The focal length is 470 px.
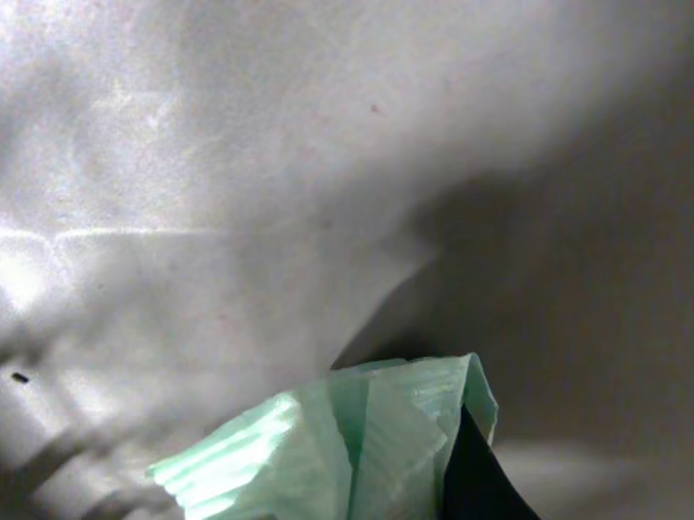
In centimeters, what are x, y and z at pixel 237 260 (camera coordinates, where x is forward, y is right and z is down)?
(8.1, -1.8, 0.0)

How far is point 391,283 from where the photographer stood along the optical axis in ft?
0.268

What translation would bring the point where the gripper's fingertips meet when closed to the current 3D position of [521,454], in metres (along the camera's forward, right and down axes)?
(0.017, 0.039, 0.013)

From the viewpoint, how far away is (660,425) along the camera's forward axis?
10.0 cm

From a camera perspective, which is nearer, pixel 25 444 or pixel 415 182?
pixel 415 182

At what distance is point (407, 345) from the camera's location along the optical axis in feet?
0.296

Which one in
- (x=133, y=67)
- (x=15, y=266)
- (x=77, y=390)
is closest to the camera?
(x=133, y=67)

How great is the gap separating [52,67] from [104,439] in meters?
0.092

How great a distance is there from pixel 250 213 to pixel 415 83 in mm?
32

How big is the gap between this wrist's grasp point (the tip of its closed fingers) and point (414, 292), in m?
0.032

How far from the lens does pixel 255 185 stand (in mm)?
71

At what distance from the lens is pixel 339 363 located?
9.6 centimetres

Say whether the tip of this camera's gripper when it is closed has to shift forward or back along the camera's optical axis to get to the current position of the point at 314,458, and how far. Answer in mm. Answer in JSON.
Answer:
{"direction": "back", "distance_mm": 25}

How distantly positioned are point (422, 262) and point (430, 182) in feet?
0.048

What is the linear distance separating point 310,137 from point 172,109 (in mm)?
19

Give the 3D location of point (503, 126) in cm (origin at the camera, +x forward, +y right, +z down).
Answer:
(6.3, 2.1, -1.8)

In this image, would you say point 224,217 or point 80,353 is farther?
point 80,353

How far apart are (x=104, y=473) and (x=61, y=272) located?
71mm

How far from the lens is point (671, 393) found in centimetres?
9.3

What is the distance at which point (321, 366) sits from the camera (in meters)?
0.096

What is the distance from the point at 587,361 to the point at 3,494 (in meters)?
0.138

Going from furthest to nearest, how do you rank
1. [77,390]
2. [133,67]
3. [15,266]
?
[77,390] > [15,266] > [133,67]

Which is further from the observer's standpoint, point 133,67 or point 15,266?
point 15,266

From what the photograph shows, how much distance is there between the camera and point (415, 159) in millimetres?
67

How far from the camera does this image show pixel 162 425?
0.113 m

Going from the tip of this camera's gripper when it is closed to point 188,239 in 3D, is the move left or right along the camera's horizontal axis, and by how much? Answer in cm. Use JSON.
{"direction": "left", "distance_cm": 2.9}

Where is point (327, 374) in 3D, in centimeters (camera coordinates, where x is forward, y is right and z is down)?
(9.8, -0.4, 2.4)
